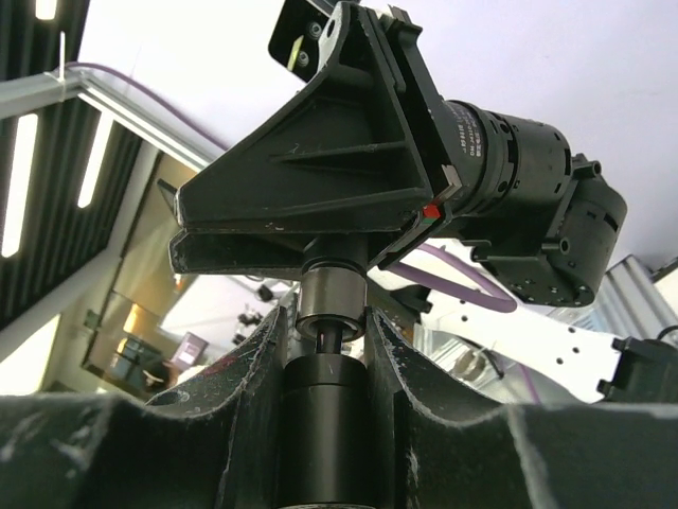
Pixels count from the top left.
The estimated distance from the grey ringed collar near (332, 293) to the smooth black stubby cylinder near (319, 423) is 42 mm.
The distance from the point at (116, 206) to the point at (409, 141) is 4516 mm.
The camera sees the smooth black stubby cylinder near (319, 423) at a depth of 100 mm.
Relative to the camera, the grey ringed collar near (332, 293) sits at a depth of 130 mm.
Judging by eye, the point at (36, 250) is 3333 mm from the camera.
The camera sees the point at (483, 174) at a depth of 189 mm.
Relative to the camera, the point at (409, 141) sits at a depth of 144 mm.
